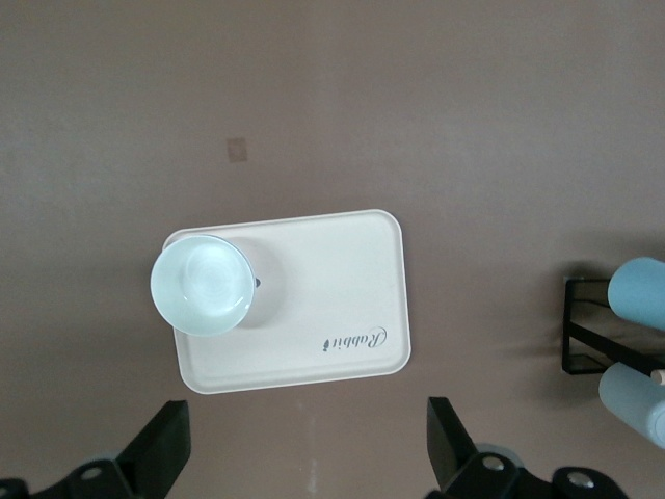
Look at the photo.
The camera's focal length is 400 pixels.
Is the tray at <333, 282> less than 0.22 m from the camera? no
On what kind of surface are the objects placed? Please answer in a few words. A plain brownish-grey surface
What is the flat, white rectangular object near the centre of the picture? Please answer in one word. Tray
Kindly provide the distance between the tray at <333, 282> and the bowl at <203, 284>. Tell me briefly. About 0.165 m apart.
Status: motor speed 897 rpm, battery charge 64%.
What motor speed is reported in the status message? The reported motor speed is 897 rpm.
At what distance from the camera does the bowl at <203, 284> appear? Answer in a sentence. Its depth is about 0.508 m.
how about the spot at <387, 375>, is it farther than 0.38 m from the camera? yes
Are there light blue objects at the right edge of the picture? Yes, there are light blue objects at the right edge of the picture.
